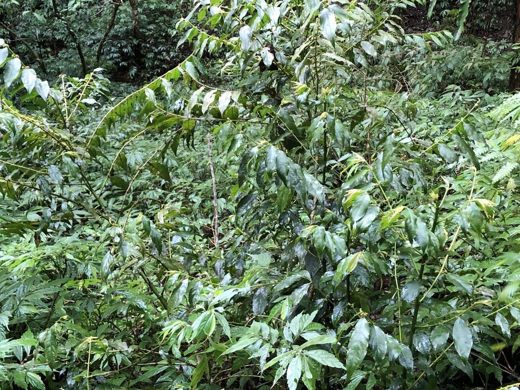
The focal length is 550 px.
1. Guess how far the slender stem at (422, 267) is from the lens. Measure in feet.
Approx. 4.6 ft
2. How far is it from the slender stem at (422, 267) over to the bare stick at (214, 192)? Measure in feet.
Approx. 3.6 ft
